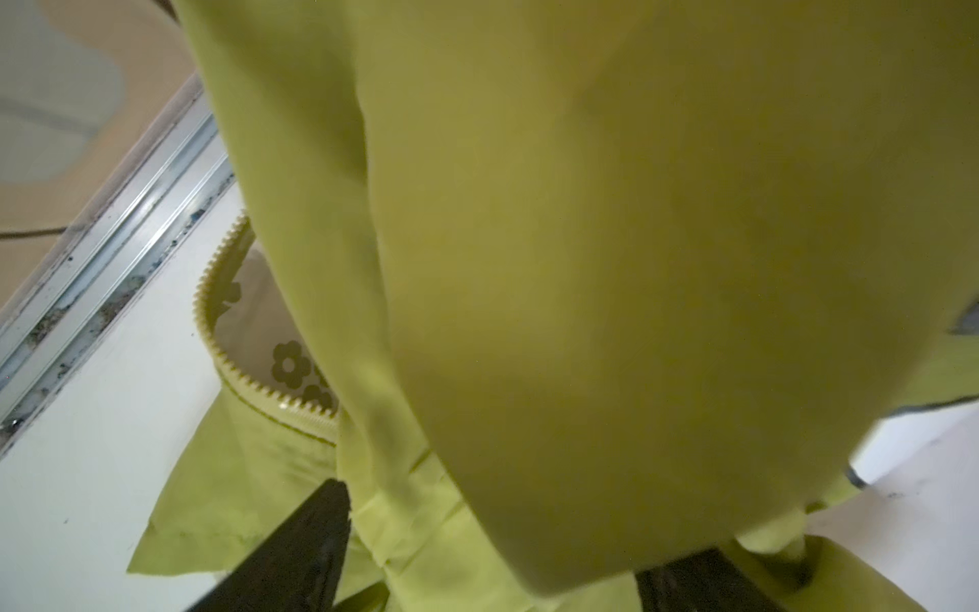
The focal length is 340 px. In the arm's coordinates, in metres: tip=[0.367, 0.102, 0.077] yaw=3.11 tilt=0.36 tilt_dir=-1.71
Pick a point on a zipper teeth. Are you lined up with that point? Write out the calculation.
Zipper teeth: at (307, 409)
Where the gripper would land: (479, 401)
Error right in the image ≈ -0.061 m
Error up in the image ≈ 0.015 m (as if seen from straight overhead; perspective puts the point's pixel below the landing spot)
Image right, in the arm's axes = (cos(yaw), sin(yaw)) = (cos(3.11), sin(3.11)) = (-1.000, 0.032)
Image up, in the arm's axes = (-sin(yaw), cos(yaw)) = (-0.032, -1.000)
Move = error right × image right + error up × image up = -0.061 × (-1.000, 0.032) + 0.015 × (-0.032, -1.000) = (0.061, -0.017) m
Goal = tip + move = (0.367, 0.102) + (0.061, -0.017) = (0.428, 0.085) m
Length of the move = √(0.061² + (-0.017)²) = 0.063 m
Lined up (within 0.02 m)? 0.063 ≥ 0.02, so no
